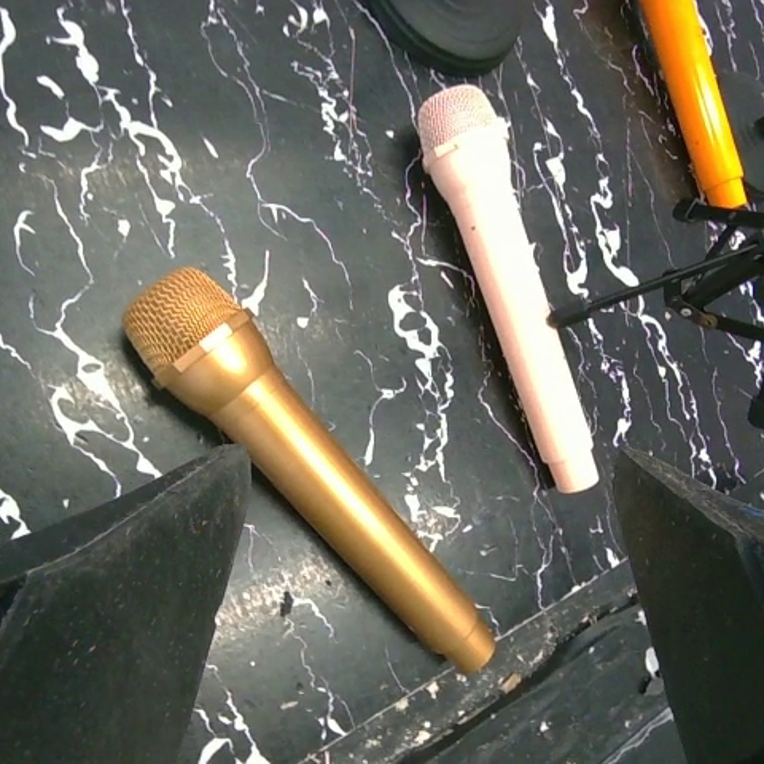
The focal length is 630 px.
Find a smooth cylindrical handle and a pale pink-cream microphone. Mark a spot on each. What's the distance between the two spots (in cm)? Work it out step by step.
Smooth cylindrical handle: pixel (678, 40), depth ≈ 45.5 cm
Pale pink-cream microphone: pixel (462, 134), depth ≈ 33.0 cm
Difference in the image plane ≈ 20.4 cm
Depth difference = 45.5 - 33.0 = 12.5 cm
Distance = √(difference in the image plane² + depth difference²) = √(20.4² + 12.5²) = 23.9 cm
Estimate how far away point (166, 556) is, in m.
0.105
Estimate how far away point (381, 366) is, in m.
0.332
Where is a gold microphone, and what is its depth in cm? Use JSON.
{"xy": [204, 350], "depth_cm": 24.4}
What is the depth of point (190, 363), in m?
0.243
